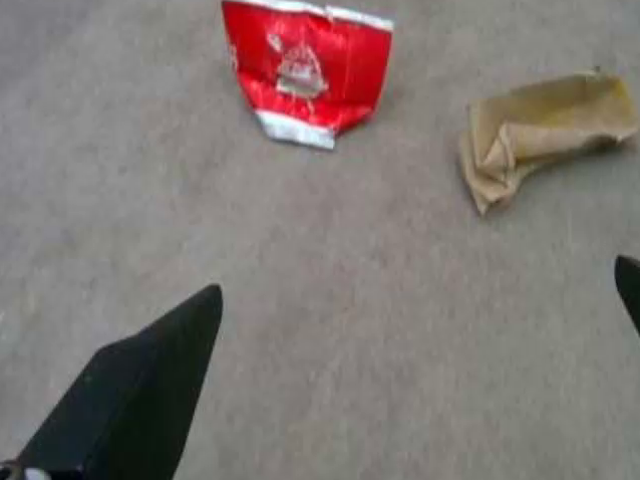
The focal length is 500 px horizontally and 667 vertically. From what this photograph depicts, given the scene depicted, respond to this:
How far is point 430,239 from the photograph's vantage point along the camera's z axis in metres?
0.412

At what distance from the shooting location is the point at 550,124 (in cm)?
41.8

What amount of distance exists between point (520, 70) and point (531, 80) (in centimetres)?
1.7

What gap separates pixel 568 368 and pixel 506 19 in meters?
0.369

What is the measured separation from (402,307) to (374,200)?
0.295 ft

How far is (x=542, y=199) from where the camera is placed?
0.429 metres

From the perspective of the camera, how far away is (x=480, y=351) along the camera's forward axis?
35.5 centimetres

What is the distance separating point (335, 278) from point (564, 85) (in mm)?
239

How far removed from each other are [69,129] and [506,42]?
1.543ft

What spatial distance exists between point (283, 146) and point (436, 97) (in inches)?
6.50

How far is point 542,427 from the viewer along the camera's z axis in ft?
1.057

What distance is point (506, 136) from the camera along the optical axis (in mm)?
405

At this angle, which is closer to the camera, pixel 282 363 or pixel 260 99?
pixel 282 363

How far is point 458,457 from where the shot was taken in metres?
0.317

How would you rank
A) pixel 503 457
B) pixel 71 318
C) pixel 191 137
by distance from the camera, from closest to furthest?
pixel 503 457, pixel 71 318, pixel 191 137

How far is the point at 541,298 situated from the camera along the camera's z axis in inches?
14.76

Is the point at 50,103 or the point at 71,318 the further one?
the point at 50,103

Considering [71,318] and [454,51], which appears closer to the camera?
[71,318]

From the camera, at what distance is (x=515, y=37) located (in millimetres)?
563

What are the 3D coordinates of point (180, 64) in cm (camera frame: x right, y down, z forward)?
(-15.1, -14.4, 56.0)

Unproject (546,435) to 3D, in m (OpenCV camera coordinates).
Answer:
(0.152, 0.099, 0.319)

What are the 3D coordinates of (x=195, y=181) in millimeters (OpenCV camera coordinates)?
(-111, -40, 464)

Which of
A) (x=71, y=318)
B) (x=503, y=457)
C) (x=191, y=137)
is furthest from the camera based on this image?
(x=191, y=137)
